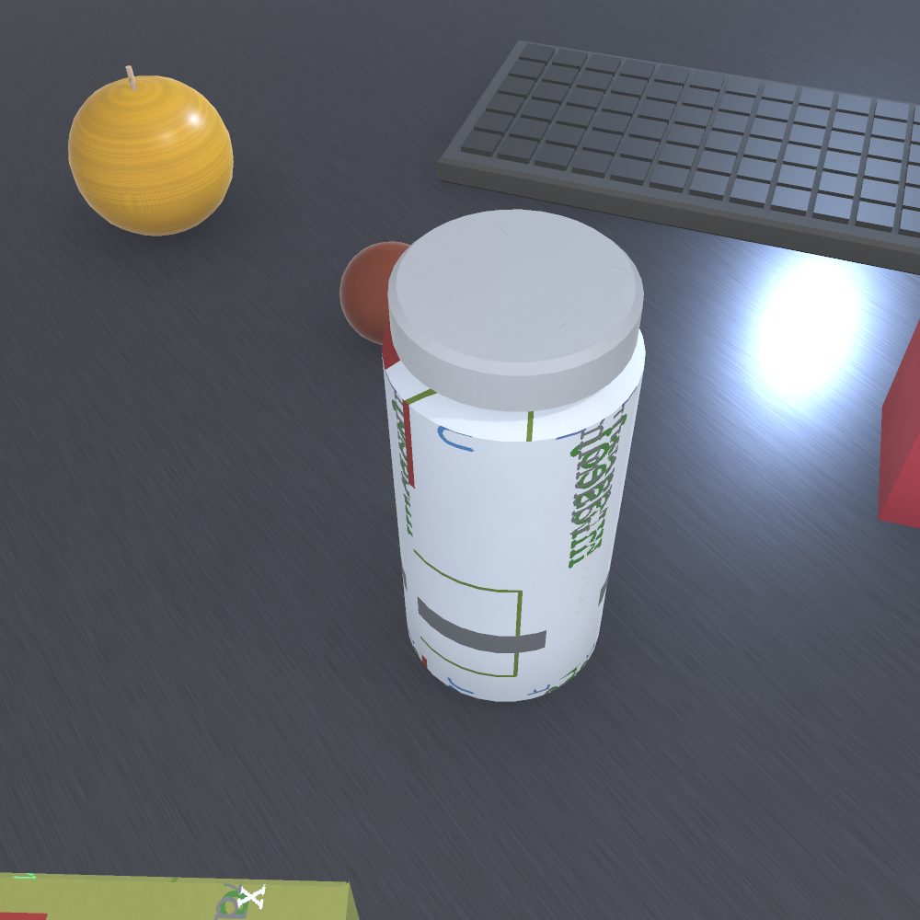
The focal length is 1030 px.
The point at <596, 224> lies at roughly 49 cm from the camera.
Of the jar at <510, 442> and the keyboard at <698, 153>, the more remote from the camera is the keyboard.
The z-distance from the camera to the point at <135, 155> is 44 cm.
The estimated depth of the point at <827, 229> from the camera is 47 cm.
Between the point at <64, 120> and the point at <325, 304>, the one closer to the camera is the point at <325, 304>.
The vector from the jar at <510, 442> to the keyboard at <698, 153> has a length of 33 cm.
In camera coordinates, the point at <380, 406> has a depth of 41 cm.
